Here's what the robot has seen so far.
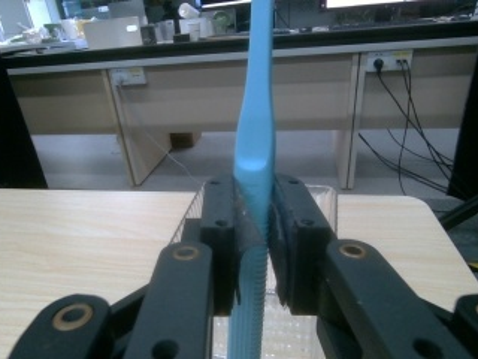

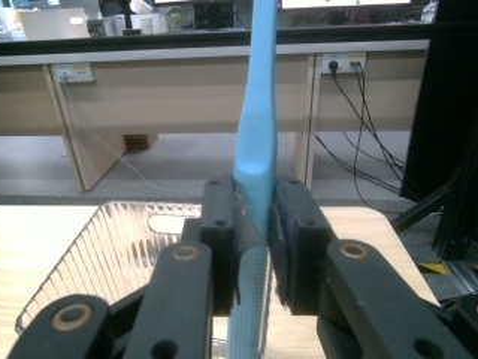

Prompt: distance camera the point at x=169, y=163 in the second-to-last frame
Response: around 212.5 cm

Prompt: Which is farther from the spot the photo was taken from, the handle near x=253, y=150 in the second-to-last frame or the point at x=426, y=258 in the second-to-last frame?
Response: the point at x=426, y=258 in the second-to-last frame

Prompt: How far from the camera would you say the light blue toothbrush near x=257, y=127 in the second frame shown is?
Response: around 9.1 cm

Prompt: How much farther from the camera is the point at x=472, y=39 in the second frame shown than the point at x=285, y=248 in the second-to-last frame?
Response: 83.0 cm

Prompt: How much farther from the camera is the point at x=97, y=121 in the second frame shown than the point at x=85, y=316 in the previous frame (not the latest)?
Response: 152.1 cm

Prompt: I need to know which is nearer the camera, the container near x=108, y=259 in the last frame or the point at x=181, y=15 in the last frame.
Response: the container near x=108, y=259 in the last frame

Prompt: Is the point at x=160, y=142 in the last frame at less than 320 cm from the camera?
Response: yep

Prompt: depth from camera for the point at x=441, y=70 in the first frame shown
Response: around 135.0 cm

